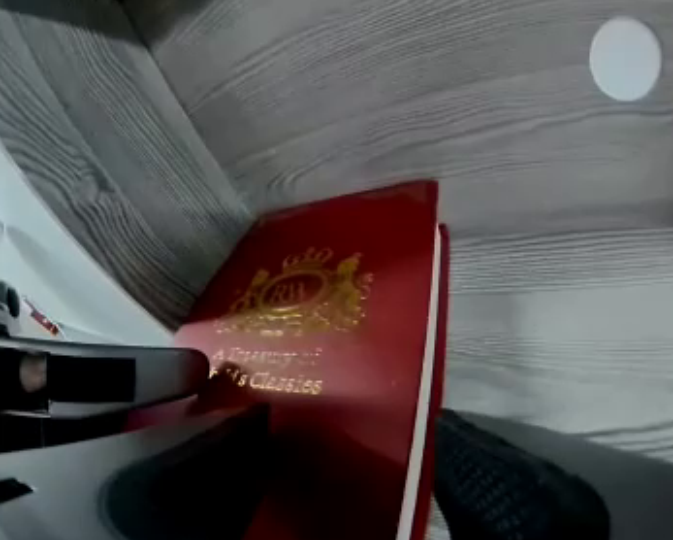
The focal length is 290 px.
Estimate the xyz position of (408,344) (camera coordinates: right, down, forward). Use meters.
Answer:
(0.027, 0.029, 0.109)

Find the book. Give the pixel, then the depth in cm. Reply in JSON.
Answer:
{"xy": [320, 307], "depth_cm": 13.4}

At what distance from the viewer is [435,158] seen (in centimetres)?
18.1

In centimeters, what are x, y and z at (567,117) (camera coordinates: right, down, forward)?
(13.4, -9.0, 13.0)

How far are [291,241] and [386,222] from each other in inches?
2.23

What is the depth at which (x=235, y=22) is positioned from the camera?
0.152 metres

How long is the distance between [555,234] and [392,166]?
129 millimetres

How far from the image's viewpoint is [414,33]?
131 millimetres

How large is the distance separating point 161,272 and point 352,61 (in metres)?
0.191

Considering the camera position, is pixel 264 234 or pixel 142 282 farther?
pixel 264 234

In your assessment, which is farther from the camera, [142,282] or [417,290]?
[142,282]

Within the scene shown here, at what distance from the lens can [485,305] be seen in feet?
0.539

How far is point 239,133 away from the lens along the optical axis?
214 millimetres

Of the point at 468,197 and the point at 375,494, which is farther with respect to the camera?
the point at 468,197

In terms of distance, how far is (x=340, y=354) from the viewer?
0.117 meters

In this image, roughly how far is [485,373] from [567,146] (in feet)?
0.477

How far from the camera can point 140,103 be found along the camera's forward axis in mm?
180

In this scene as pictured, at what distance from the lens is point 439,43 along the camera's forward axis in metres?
0.131
